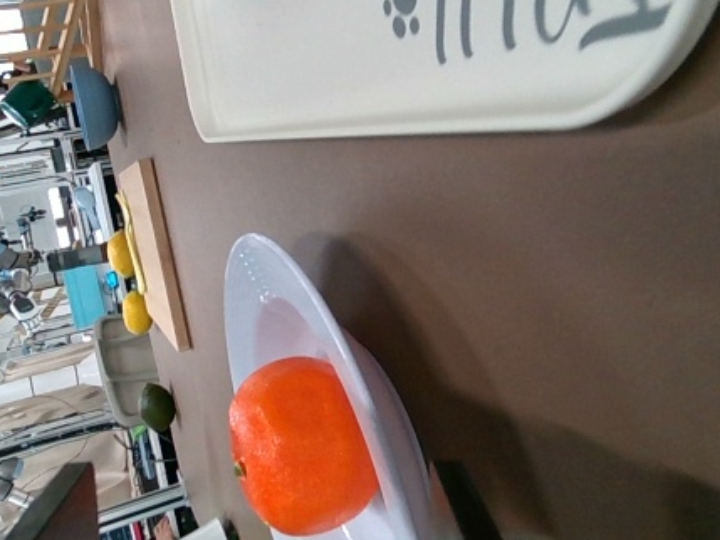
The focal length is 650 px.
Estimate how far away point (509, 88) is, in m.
0.156
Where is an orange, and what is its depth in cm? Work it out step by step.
Pixel: (304, 465)
Opposite edges: (264, 365), (329, 529)
Size in pixels = √((329 − 264)² + (529 − 365)²) = 176 px
Actual size ≈ 7.0 cm
Depth = focal length × actual size ÷ size in pixels = 650 × 7.0 ÷ 176 = 25.9 cm
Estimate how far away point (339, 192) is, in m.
0.273
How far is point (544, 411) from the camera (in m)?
0.174
